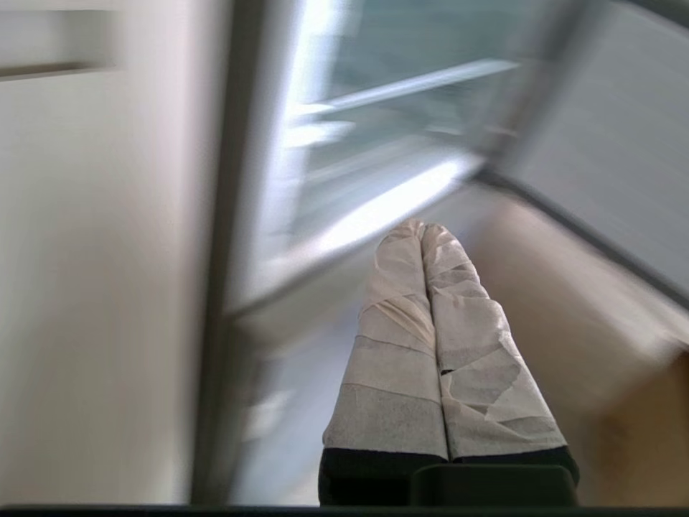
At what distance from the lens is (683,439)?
1151mm

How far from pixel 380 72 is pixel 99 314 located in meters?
0.34

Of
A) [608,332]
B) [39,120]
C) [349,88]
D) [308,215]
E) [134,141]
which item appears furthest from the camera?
[608,332]

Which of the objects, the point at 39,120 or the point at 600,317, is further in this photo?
the point at 600,317

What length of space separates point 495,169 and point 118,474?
2.329ft

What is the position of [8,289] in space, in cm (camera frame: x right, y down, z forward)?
(-20.4, 1.9, 30.2)

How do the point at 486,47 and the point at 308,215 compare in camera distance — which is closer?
the point at 308,215

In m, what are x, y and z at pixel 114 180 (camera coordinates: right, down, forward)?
(-0.145, -0.049, 0.309)

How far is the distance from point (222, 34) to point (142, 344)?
0.27 m

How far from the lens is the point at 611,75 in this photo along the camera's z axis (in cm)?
66.0

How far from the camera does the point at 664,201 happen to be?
0.69 metres

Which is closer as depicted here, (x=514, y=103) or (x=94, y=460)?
(x=94, y=460)

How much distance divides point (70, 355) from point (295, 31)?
0.963 ft

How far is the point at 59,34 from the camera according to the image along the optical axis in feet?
0.78

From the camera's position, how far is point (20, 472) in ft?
1.36

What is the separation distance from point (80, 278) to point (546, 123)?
0.69 m

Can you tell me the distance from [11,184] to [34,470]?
0.954 ft

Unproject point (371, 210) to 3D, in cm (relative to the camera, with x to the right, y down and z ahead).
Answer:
(3.6, -6.6, 65.6)

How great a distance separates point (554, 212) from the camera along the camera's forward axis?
31.31 inches

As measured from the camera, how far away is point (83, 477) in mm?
495

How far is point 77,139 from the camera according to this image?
27.4cm

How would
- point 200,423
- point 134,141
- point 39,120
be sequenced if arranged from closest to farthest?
point 39,120
point 134,141
point 200,423

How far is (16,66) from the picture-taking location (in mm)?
235
